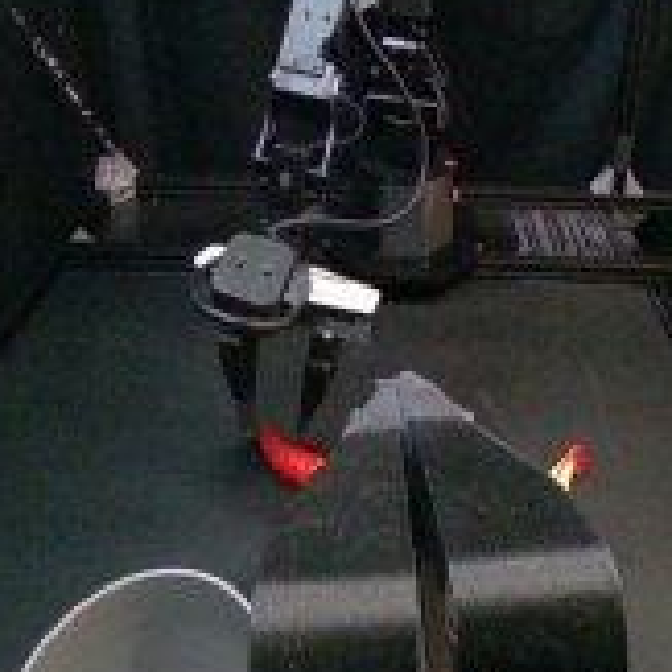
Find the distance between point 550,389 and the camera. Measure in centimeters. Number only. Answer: 66.5
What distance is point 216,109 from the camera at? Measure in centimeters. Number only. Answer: 103.7
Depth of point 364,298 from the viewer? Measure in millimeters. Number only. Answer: 551
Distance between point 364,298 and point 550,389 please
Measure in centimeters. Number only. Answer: 23.9
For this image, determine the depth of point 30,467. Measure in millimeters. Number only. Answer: 632
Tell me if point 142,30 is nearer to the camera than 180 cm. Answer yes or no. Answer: yes
